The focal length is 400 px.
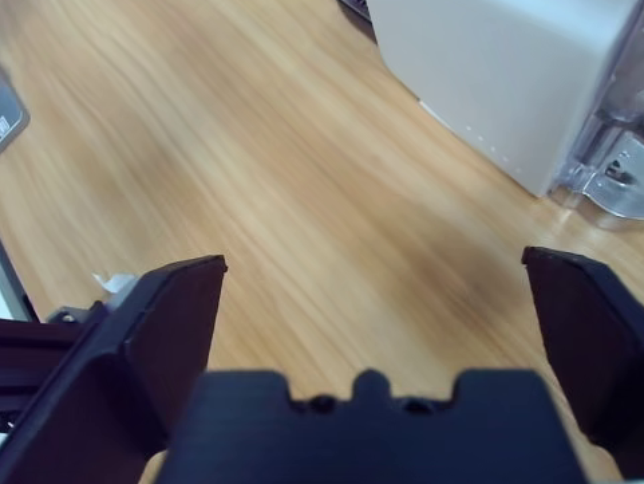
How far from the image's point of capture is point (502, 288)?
264mm

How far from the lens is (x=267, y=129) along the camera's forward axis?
0.372 metres

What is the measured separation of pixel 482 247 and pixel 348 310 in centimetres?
10.9

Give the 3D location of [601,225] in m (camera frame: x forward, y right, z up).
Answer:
(0.251, 0.189, 0.012)

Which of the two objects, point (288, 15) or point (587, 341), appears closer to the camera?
point (587, 341)

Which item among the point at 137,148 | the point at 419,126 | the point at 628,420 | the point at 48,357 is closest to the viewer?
the point at 628,420

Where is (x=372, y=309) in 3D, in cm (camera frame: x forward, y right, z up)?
(29.1, 3.8, -5.0)

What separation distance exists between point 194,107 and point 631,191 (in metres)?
0.367

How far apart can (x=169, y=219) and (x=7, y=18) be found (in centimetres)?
41.3

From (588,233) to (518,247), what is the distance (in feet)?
0.153

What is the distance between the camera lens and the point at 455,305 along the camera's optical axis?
0.890ft

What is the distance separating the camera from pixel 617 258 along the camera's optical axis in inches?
9.62

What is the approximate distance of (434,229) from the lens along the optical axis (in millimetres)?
293

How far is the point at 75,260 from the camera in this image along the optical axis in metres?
0.402

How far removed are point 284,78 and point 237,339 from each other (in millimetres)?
236

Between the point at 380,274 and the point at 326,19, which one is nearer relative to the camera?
the point at 380,274

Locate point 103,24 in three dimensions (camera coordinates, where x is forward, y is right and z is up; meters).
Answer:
(0.489, -0.239, 0.239)

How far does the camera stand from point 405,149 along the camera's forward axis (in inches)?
12.62

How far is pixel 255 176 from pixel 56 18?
0.364m

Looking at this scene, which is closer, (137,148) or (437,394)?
(437,394)

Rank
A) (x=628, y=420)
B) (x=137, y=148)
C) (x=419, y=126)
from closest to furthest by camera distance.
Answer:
(x=628, y=420)
(x=419, y=126)
(x=137, y=148)

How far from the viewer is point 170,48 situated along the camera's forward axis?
0.442 m

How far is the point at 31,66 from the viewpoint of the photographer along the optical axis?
0.513 m
